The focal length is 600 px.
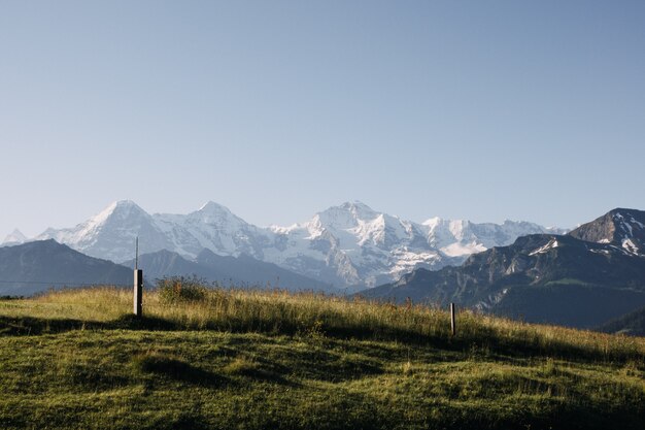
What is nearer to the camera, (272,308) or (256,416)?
(256,416)

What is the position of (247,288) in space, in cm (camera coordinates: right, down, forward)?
(-476, 466, 3825)

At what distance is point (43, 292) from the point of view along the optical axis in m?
39.7

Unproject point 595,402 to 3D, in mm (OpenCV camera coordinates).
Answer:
(9767, 6721, 21531)

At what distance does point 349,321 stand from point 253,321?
490 cm

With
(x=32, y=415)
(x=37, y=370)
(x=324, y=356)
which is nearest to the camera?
(x=32, y=415)

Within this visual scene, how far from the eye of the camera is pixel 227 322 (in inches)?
1114

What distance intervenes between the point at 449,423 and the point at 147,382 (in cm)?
924

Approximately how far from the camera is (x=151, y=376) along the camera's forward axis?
18.9 m

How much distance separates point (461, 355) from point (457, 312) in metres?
8.54

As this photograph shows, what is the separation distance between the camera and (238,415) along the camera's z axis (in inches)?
652

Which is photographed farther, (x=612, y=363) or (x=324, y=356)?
(x=612, y=363)

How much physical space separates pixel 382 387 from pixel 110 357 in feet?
30.3

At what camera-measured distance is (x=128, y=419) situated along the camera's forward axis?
1565cm

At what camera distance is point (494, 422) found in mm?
18547

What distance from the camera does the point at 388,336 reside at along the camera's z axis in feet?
96.1

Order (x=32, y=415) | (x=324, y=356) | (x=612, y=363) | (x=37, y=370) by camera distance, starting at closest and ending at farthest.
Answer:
(x=32, y=415)
(x=37, y=370)
(x=324, y=356)
(x=612, y=363)

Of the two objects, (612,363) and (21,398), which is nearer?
(21,398)

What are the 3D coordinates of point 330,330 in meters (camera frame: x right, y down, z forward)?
(0.38, 5.64, 29.34)

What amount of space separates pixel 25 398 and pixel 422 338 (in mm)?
18914

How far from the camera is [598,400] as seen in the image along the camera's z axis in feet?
71.4

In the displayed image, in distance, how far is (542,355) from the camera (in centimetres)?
3041

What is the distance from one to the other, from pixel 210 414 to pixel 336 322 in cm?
1404
